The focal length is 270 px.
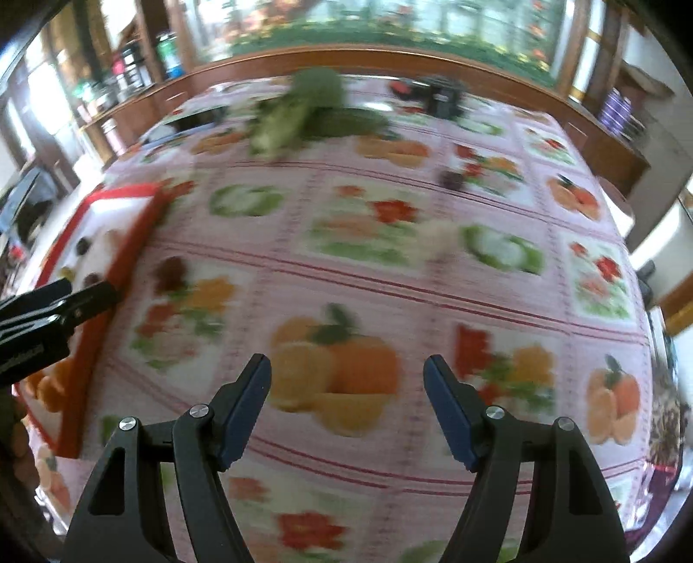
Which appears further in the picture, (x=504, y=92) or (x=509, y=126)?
(x=504, y=92)

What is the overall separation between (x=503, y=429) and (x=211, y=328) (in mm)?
182

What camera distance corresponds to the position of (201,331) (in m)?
0.17

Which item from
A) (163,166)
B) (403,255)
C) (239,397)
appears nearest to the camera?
(239,397)

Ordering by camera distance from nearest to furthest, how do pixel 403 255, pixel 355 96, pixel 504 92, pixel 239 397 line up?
pixel 239 397
pixel 403 255
pixel 355 96
pixel 504 92

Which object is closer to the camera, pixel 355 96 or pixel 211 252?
pixel 211 252

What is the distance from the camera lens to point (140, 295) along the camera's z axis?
0.19 meters

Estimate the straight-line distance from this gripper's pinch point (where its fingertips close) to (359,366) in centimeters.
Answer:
3.3

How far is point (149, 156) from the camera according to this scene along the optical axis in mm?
316

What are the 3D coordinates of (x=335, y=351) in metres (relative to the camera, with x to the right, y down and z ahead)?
(-0.006, 0.039, 0.164)

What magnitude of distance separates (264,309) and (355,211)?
110 millimetres

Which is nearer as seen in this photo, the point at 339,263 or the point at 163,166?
the point at 339,263

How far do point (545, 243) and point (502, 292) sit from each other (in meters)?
0.09

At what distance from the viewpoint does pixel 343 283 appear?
0.19 metres

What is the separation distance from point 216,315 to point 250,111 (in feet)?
1.19

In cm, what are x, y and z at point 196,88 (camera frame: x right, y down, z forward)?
(-77.1, -104.4, 93.4)

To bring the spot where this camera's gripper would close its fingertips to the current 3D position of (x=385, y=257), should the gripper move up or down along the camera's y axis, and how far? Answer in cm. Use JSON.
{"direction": "up", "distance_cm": 6.0}

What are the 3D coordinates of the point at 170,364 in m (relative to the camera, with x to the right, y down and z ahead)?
(-0.127, 0.055, 0.159)

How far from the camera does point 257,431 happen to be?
0.459 feet

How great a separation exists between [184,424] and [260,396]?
0.03m

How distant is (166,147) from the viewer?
0.32 metres

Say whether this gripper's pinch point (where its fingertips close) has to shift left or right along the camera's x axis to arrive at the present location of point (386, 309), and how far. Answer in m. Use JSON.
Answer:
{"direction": "right", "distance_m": 0.027}

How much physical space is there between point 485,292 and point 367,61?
111.1cm

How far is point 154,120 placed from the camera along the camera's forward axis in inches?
37.21

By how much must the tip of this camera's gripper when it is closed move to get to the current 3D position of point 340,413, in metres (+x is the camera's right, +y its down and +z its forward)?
(-0.004, 0.037, 0.016)

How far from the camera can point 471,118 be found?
0.32 metres

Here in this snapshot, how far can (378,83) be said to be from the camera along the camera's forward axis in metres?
0.38
